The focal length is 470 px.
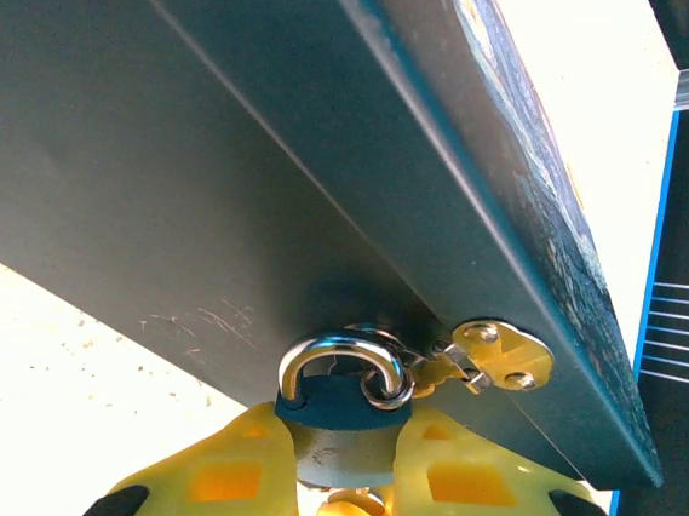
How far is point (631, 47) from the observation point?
450 mm

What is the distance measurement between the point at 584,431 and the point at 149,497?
8.1 cm

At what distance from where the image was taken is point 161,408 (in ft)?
0.513

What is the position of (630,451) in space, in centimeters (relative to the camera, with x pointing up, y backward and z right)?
(-4.1, -9.9, 6.1)

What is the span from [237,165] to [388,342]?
0.040m

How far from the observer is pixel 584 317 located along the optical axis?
0.274 ft

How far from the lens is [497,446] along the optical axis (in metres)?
0.074

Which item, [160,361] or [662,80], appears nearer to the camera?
[160,361]

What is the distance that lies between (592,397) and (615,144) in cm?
43.1

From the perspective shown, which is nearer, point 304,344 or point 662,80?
point 304,344

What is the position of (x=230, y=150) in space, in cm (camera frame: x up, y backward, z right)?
(1.4, -6.0, -1.5)

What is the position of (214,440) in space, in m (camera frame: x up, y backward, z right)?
(-0.030, -0.076, -0.021)

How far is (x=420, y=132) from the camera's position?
0.049 m

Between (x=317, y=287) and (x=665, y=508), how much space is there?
0.652m

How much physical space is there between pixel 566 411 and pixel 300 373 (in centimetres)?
5.0

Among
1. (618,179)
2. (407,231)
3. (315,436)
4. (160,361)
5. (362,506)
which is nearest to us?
(407,231)

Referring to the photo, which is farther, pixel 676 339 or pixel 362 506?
pixel 676 339

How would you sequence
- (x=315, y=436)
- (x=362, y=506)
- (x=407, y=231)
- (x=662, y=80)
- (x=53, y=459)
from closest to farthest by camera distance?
(x=407, y=231) < (x=315, y=436) < (x=362, y=506) < (x=53, y=459) < (x=662, y=80)

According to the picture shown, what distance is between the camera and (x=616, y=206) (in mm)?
454

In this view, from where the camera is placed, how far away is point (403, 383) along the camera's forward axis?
83 millimetres

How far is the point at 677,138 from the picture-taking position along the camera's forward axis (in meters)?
0.621

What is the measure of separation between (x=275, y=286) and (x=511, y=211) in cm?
4.0

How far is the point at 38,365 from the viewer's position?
0.429ft
